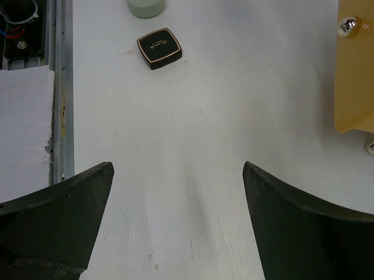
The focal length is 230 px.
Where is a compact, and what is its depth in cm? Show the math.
Pixel: (159, 48)
Edge pixels: (143, 56), (177, 40)
Span in pixels = √((177 - 143)² + (56 - 40)²) = 38 px
Actual span ≈ 6.6 cm
Depth = focal length × actual span / span in pixels = 230 × 6.6 / 38 = 39.9 cm
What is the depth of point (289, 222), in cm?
8.4
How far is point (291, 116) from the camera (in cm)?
36.5
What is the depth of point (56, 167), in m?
0.351
